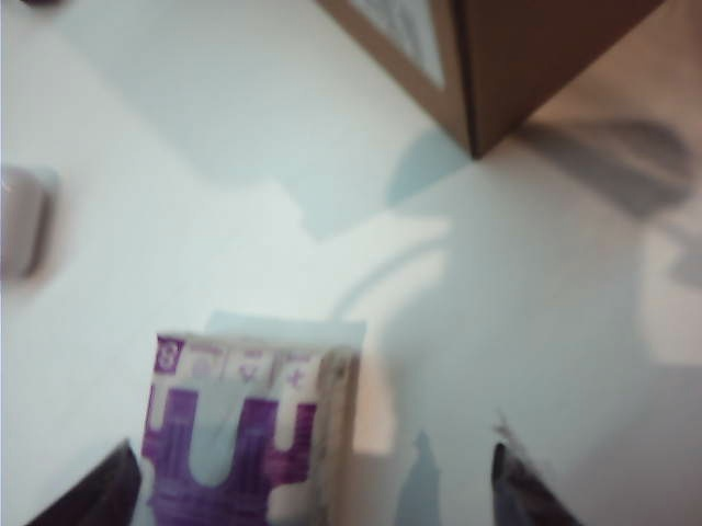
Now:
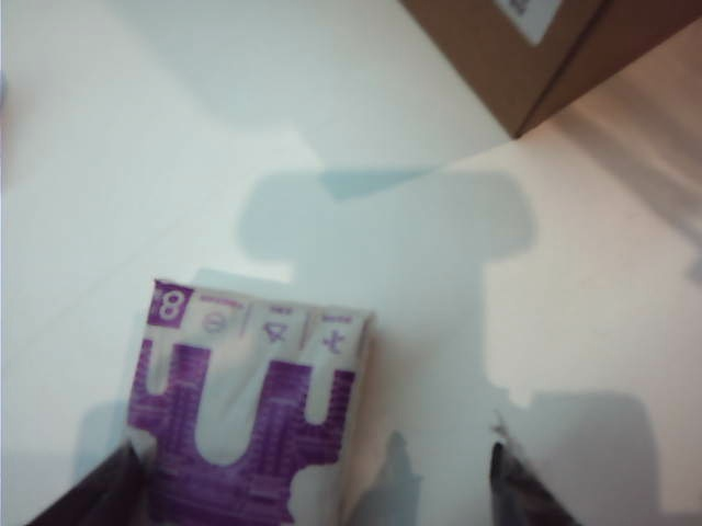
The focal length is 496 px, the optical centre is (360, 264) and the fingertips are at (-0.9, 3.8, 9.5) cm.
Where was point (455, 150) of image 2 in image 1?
[422, 178]
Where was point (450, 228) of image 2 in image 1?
[421, 252]
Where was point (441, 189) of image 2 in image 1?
[410, 216]
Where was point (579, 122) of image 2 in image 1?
[545, 131]
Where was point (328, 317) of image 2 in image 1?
[292, 357]
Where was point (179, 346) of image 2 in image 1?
[172, 391]
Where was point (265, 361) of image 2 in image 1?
[241, 398]
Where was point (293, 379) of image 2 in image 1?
[264, 413]
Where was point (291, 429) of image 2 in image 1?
[264, 454]
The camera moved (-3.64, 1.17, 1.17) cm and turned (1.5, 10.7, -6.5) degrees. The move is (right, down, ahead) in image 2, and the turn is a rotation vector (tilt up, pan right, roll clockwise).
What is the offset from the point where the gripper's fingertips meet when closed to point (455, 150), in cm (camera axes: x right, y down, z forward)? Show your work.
Same point in image 1: (422, 178)
Lens distortion: small
Corrected for the turn = (422, 178) rotated by (-1.5, -10.7, 6.5) degrees = (338, 194)
Parallax in x = 338 − 455 = -117 px
Pixels from centre = 338 − 360 = -22 px
Depth = (focal length × move right − pixels from centre × move ahead) / parallax = (496 × (-3.64) − (-22) × 1.17) / (-117) = (-1805.44 − (-25.74)) / (-117) = -1779.7 / (-117) = 15.2 cm
Right of the camera = (x − centre x) × depth / focal length = (455 − 360) × 15.2 / 496 = 2.9 cm
Down from the camera = (y − centre y) × depth / focal length = (150 − 264) × 15.2 / 496 = -3.5 cm
Offset = (right, down, depth) − fingertips = (2.9, -3.5, 15.2) − (-0.9, 3.8, 9.5) = (3.8, -7.3, 5.7) cm
Between the fingers? no
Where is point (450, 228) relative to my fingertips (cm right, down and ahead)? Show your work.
Same point in image 1: (421, 252)
Lens distortion: small
Corrected for the turn = (421, 252) rotated by (-1.5, -10.7, 6.5) degrees = (328, 267)
Parallax in x = 328 − 450 = -122 px
Pixels from centre = 328 − 360 = -32 px
Depth = (focal length × move right − pixels from centre × move ahead) / parallax = (496 × (-3.64) − (-32) × 1.17) / (-122) = (-1805.44 − (-37.44)) / (-122) = -1768 / (-122) = 14.5 cm
Right of the camera = (x − centre x) × depth / focal length = (450 − 360) × 14.5 / 496 = 2.6 cm
Down from the camera = (y − centre y) × depth / focal length = (228 − 264) × 14.5 / 496 = -1.1 cm
Offset = (right, down, depth) − fingertips = (2.6, -1.1, 14.5) − (-0.9, 3.8, 9.5) = (3.5, -4.9, 5.0) cm
Between the fingers? no
